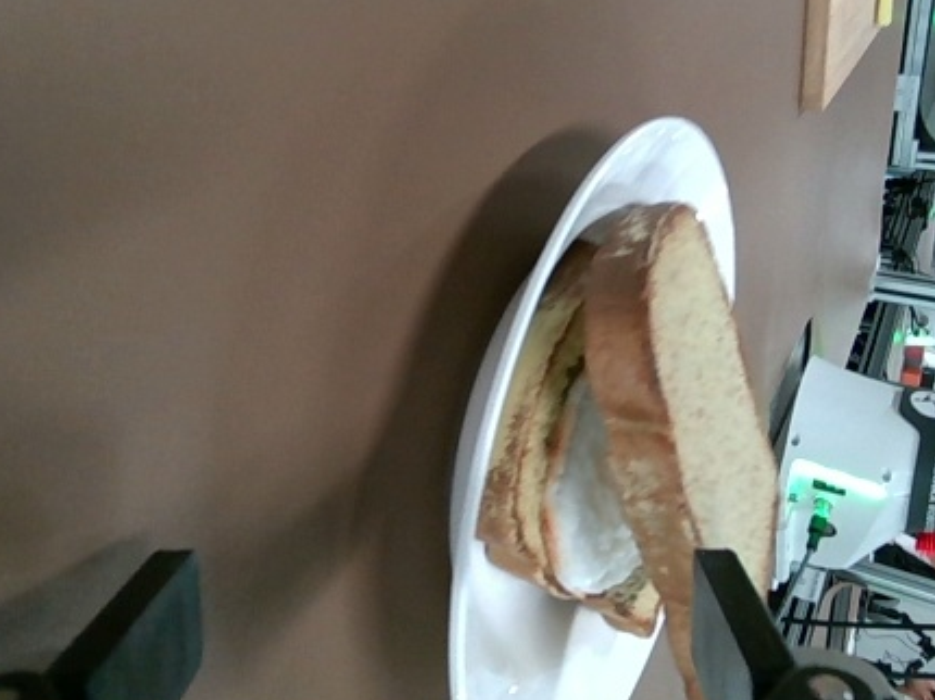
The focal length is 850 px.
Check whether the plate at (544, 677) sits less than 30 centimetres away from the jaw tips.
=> yes
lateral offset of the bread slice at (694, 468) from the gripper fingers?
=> 6.5 centimetres right
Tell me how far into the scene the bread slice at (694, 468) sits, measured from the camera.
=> around 23.9 centimetres
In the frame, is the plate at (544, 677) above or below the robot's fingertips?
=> below
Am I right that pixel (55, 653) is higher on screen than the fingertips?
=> no
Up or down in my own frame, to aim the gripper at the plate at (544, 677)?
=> down
